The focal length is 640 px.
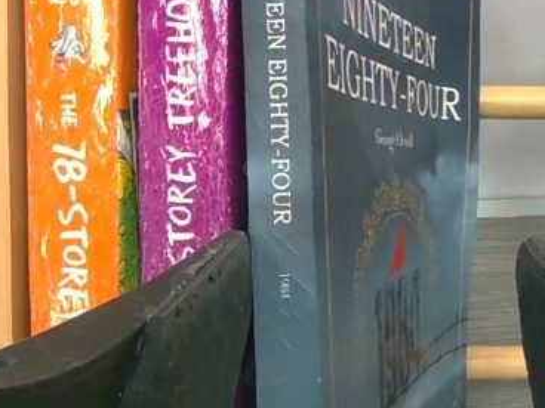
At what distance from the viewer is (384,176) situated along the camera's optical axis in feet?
0.615

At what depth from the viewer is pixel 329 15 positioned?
157 millimetres

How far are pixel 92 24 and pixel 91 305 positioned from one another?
65mm

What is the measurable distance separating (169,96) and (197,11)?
0.068ft

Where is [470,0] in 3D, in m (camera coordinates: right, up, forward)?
(0.082, 0.085, 0.254)

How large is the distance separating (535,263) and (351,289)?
5.4 cm

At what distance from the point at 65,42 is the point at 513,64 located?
0.827 ft

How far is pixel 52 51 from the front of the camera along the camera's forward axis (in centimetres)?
15.7

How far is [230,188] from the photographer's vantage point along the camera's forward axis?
0.152 m

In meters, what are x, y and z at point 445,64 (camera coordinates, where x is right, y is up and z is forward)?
(0.066, 0.054, 0.236)

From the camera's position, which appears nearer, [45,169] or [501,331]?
[45,169]

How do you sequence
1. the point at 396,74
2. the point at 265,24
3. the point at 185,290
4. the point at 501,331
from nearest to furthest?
1. the point at 185,290
2. the point at 265,24
3. the point at 396,74
4. the point at 501,331

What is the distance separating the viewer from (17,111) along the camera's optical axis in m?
0.159

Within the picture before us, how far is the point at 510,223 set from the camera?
375mm

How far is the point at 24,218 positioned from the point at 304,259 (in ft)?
0.219

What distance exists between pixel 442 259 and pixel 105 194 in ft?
0.436

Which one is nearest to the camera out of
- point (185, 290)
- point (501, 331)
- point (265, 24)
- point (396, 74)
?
point (185, 290)

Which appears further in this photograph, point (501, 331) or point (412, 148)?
point (501, 331)

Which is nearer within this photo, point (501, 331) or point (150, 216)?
point (150, 216)

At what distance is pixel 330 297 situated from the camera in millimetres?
151

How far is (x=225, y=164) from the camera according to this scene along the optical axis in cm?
15.1

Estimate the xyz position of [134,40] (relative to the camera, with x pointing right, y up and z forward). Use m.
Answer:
(-0.032, 0.039, 0.160)

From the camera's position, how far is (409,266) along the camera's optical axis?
8.21 inches
